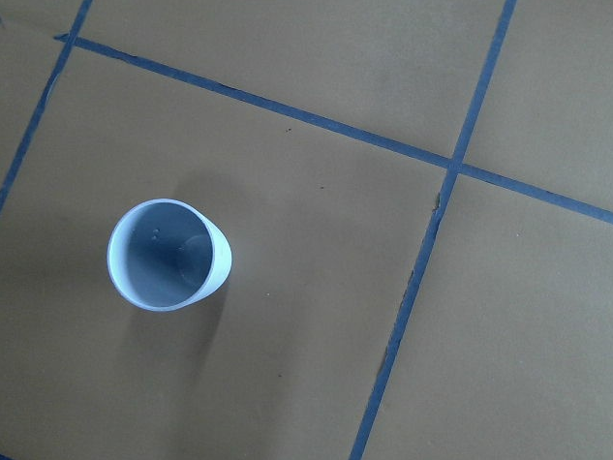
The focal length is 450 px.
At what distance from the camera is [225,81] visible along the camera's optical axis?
437 mm

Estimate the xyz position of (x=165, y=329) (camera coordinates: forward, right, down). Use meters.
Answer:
(0.415, -0.130, 0.092)

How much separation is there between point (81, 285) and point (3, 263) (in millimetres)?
81

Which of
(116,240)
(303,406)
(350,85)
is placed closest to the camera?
(116,240)

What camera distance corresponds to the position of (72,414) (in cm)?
41.1

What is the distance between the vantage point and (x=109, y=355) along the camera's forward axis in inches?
16.34

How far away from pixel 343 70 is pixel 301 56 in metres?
0.043

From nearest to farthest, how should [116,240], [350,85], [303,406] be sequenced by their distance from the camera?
[116,240], [303,406], [350,85]

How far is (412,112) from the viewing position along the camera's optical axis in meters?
0.423

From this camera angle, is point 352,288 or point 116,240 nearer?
point 116,240

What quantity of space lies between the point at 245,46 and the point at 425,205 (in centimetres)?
23.3

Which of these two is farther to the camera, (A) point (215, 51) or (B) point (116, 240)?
(A) point (215, 51)

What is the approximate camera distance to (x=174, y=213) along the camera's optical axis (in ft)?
1.150

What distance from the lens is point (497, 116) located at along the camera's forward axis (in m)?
0.418

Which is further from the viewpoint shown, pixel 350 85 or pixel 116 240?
pixel 350 85

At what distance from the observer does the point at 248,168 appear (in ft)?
1.398

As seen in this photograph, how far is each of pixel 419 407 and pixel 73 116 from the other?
428 millimetres

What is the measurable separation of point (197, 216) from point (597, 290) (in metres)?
0.354

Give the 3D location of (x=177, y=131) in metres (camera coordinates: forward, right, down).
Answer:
(0.434, -0.125, -0.096)

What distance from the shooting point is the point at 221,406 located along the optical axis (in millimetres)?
405

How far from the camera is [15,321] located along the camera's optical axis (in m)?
0.423

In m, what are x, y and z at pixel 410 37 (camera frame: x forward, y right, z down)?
(0.431, 0.100, -0.186)

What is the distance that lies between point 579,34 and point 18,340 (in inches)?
23.79
